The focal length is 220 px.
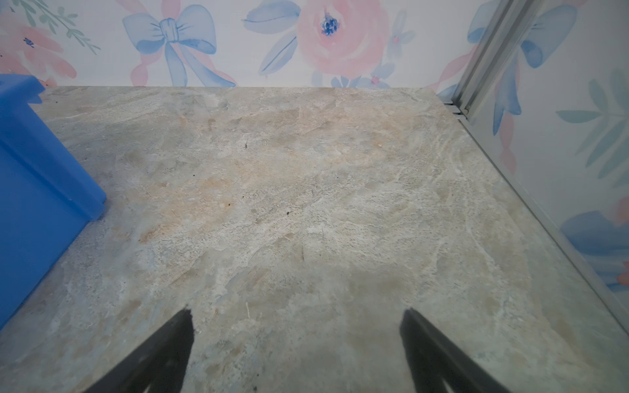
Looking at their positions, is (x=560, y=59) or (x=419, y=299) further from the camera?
(x=560, y=59)

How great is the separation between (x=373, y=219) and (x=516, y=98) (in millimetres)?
308

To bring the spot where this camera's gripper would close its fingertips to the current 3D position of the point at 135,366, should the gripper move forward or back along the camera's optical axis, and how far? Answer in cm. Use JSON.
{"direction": "back", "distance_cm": 3.0}

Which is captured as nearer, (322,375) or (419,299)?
(322,375)

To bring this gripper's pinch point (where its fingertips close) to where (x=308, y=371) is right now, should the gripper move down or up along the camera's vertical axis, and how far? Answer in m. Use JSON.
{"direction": "down", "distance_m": 0.059}

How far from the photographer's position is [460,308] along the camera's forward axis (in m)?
0.170

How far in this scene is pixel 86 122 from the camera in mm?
322

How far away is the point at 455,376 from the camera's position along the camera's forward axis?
0.064m

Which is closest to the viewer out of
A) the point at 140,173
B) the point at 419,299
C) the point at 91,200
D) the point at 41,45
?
the point at 419,299

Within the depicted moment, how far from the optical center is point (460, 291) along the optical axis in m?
0.178

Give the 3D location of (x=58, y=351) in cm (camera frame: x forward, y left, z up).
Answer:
(15.2, 16.7, -10.2)

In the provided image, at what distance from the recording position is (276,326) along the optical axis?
162 mm

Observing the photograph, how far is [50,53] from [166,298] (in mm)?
475

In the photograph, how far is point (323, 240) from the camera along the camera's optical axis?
20.6 cm

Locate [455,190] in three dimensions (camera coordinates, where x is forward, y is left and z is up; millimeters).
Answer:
(244, -173, 5)

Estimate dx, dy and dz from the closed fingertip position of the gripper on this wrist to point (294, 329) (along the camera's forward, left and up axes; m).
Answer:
(0.067, 0.002, -0.042)

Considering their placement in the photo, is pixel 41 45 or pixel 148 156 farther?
pixel 41 45

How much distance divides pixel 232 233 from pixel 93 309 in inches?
4.48

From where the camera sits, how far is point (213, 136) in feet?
0.995

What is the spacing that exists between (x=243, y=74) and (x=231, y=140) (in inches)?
6.41

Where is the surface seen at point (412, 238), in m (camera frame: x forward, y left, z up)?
(0.208, -0.106, -0.039)

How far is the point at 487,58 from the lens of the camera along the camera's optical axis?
0.344 meters

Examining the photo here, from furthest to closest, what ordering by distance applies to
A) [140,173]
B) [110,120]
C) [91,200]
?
1. [110,120]
2. [140,173]
3. [91,200]

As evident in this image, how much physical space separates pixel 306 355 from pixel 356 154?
211 mm

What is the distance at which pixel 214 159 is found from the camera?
10.80 inches

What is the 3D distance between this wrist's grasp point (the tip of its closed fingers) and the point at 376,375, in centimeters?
9.5

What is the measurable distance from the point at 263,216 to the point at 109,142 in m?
0.244
